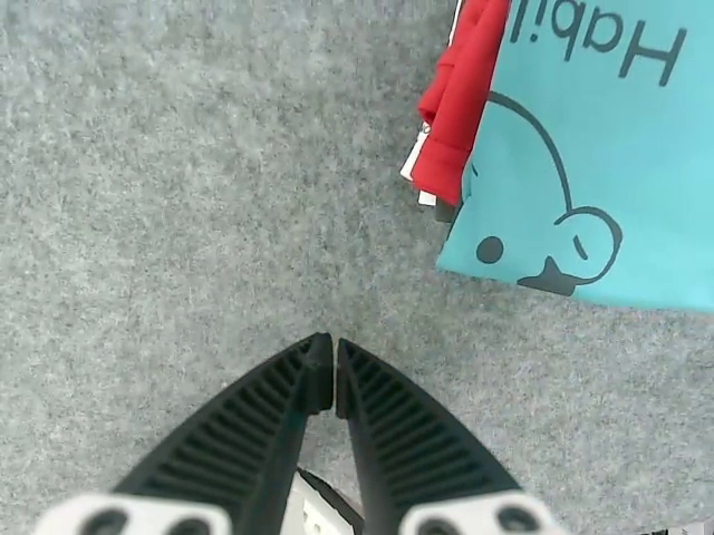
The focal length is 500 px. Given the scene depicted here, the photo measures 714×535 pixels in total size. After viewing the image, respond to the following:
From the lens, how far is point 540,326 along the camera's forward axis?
26.2 cm

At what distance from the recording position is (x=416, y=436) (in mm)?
96

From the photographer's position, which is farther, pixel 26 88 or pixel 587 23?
pixel 26 88

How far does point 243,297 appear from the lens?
0.249 metres

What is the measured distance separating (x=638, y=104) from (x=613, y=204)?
0.114 feet

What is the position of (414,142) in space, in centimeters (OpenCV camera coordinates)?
(2.2, -5.9, 23.6)

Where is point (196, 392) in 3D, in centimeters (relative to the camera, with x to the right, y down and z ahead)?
(-8.8, 6.4, 25.9)

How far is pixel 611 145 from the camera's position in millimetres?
177

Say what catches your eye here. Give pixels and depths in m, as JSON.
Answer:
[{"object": "teal shirt", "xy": [581, 188], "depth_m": 0.181}, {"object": "red shirt", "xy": [455, 101], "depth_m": 0.185}]

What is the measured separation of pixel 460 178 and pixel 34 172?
0.192 meters

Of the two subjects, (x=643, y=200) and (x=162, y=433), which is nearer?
(x=643, y=200)

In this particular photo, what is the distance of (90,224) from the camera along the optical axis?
0.238m

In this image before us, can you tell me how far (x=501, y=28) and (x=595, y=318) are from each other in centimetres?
15.8

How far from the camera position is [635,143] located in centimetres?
17.7

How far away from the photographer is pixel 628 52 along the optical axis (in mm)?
169

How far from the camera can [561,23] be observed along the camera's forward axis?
0.165m

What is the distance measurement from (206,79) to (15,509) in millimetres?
250

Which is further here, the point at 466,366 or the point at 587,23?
the point at 466,366
